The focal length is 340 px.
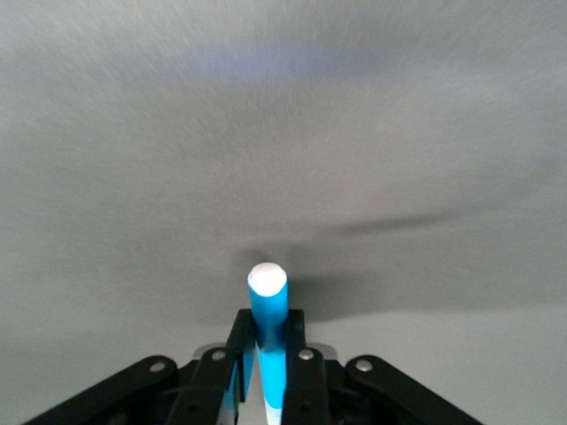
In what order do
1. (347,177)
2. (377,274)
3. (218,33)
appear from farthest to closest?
(377,274) → (347,177) → (218,33)

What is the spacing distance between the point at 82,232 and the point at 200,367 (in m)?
0.083

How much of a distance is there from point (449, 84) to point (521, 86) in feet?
0.069

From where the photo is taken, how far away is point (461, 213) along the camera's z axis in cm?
12.7

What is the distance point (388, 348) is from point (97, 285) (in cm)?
14.9

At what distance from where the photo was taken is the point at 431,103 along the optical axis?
0.107 m

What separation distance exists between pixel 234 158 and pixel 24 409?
0.264 m

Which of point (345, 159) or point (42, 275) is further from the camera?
point (42, 275)

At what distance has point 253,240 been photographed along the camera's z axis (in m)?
0.143

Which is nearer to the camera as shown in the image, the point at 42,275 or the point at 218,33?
the point at 218,33

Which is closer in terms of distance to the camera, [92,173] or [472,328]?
[92,173]

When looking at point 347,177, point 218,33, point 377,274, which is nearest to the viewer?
point 218,33

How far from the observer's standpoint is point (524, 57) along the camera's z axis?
0.098 m

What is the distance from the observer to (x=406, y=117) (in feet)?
0.360

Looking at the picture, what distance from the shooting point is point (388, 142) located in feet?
0.377

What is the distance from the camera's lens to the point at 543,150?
4.41 inches

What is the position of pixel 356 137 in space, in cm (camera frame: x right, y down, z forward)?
(2.4, -2.6, 11.5)

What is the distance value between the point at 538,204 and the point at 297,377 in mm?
104

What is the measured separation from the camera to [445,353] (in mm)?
173

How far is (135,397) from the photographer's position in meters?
0.098

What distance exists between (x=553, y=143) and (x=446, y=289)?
0.230ft

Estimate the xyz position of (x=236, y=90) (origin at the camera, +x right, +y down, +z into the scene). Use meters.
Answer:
(-0.016, -0.039, 0.110)

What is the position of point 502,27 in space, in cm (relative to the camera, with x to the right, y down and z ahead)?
(6.0, -5.2, 9.4)
